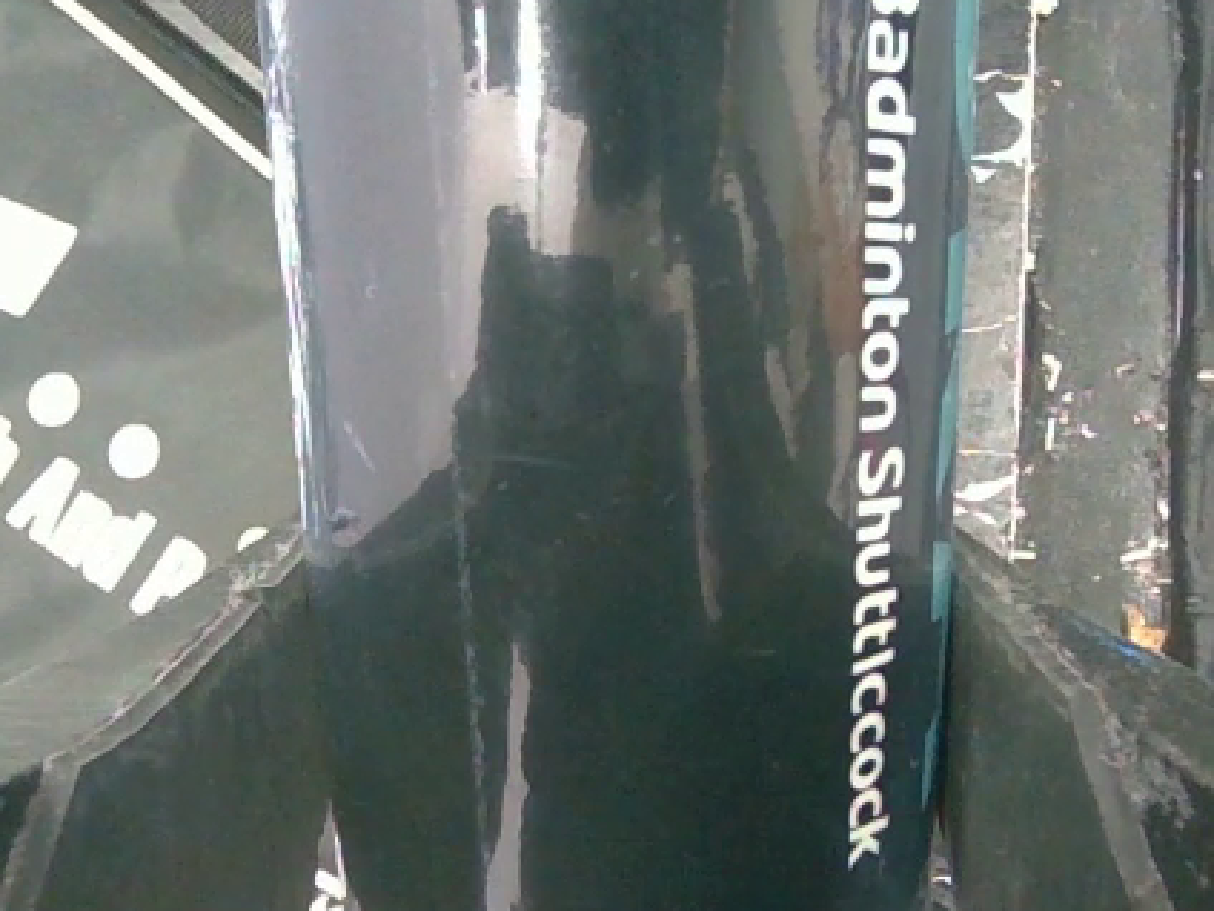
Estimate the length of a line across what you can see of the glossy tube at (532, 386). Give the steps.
True span ≈ 5.6 cm
Endpoints: (299, 386), (952, 386)
Apparent span = 952 - 299 = 653 px
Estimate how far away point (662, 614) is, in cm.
9.9
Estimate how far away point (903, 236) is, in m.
0.10
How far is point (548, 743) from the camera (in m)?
0.10
